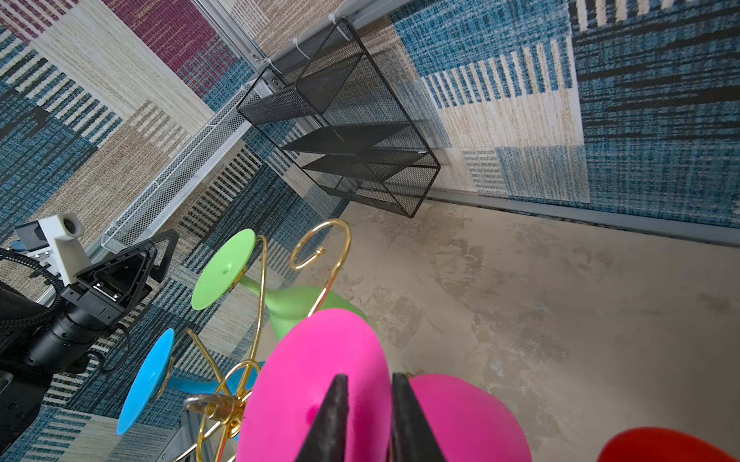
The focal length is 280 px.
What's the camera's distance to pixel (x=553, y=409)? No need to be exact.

33 cm or so.

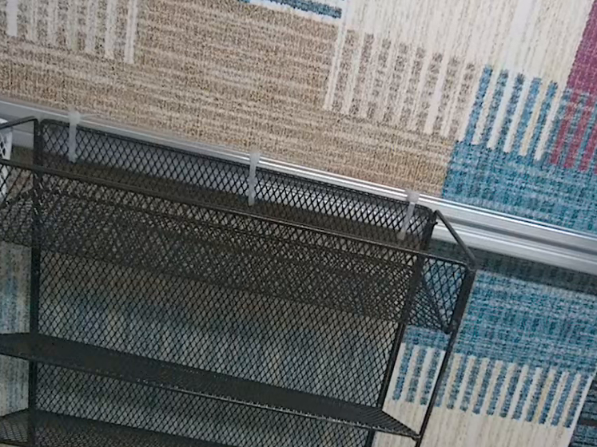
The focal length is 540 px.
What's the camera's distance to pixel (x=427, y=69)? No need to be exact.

46 cm or so.

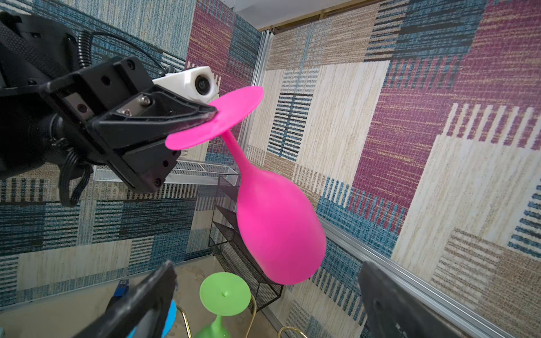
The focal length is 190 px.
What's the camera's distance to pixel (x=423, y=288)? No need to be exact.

37 cm or so.

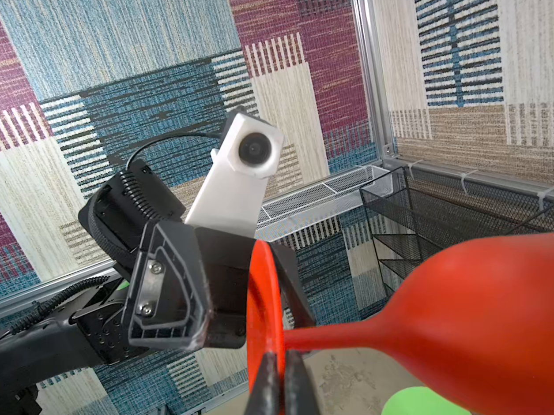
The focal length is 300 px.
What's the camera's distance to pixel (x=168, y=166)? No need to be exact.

64 cm or so.

